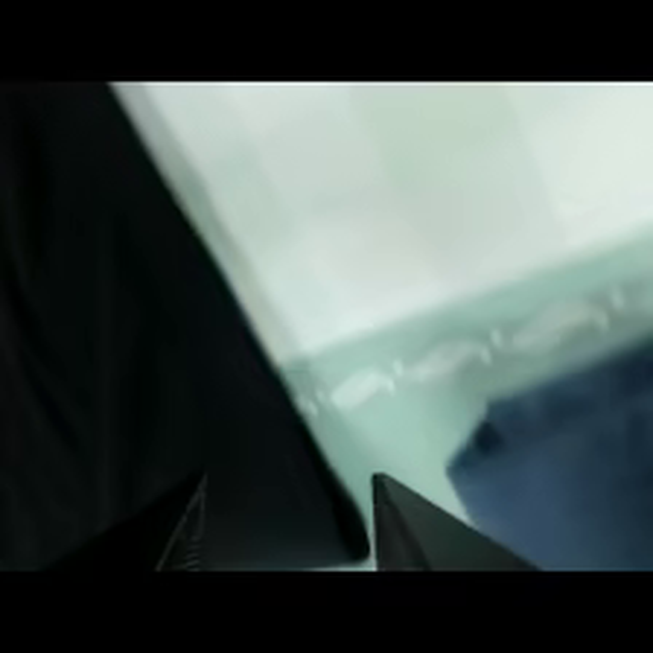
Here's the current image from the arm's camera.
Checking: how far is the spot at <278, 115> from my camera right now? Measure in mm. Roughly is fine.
About 231 millimeters.
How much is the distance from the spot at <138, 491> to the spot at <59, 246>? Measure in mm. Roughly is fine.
About 131 millimeters.
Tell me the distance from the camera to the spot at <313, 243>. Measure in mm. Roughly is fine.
About 243 millimeters.
